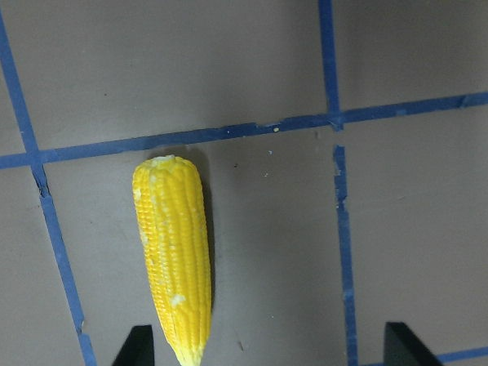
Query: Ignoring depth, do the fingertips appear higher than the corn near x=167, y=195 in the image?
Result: no
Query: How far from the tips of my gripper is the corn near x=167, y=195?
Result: around 0.130 meters
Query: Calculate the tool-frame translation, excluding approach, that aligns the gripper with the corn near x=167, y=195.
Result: left by 0.060 meters, up by 0.047 meters
